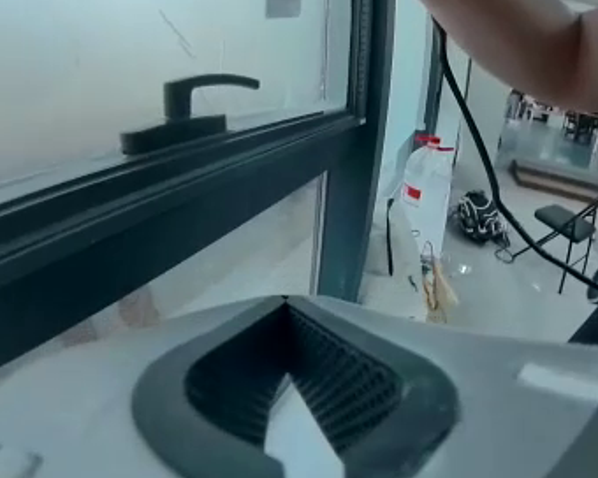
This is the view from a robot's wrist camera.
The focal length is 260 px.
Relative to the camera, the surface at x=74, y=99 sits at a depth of 0.155m.
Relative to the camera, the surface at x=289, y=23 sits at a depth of 0.331m.
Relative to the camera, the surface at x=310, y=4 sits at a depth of 0.352m.
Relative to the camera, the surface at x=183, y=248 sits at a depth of 0.247m.
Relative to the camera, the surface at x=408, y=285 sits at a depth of 0.897m.
